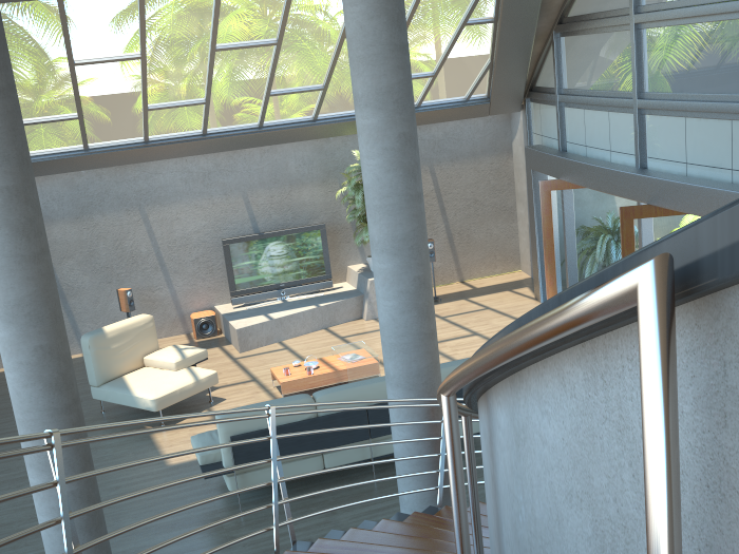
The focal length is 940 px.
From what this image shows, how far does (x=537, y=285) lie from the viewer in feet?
45.2

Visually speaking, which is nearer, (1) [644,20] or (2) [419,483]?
(2) [419,483]

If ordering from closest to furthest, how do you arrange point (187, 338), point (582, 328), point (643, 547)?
point (582, 328) → point (643, 547) → point (187, 338)

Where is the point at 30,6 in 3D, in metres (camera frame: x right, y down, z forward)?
(-3.24, -2.58, 9.12)

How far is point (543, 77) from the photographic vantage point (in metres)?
13.2

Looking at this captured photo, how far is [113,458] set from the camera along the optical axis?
32.3 feet

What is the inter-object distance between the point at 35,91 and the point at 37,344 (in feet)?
19.8

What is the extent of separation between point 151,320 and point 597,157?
582cm

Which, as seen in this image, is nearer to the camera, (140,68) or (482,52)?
(140,68)

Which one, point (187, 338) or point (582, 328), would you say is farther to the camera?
point (187, 338)

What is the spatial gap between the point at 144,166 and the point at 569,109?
6.08m

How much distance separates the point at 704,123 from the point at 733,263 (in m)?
8.60

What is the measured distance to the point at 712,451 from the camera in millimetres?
1176

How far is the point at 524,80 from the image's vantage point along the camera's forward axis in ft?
43.7

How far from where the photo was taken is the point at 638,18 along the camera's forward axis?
9799mm

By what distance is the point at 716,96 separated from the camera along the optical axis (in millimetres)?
8740

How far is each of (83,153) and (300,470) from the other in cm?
592

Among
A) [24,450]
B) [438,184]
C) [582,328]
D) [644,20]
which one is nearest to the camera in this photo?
[582,328]

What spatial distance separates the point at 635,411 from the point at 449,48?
11039 mm

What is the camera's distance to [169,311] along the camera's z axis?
14.2 metres

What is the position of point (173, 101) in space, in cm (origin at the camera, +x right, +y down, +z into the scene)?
(-240, -215, 1162)

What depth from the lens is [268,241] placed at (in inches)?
552

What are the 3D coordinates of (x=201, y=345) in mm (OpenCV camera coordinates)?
(-2435, 996, 13600)
